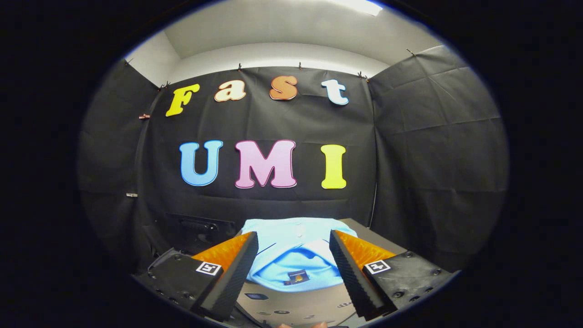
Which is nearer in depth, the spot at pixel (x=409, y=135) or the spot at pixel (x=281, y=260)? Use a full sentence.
Of the spot at pixel (x=409, y=135) and the spot at pixel (x=281, y=260), the camera is closer to the spot at pixel (x=281, y=260).
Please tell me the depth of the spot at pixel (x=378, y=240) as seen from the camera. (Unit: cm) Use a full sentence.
Along the camera's viewing axis, the spot at pixel (x=378, y=240) is 30.4 centimeters out.
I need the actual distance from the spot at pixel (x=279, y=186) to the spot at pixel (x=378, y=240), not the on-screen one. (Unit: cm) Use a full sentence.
distance from the spot at pixel (x=279, y=186) to the spot at pixel (x=378, y=240) is roughly 62.9 centimeters
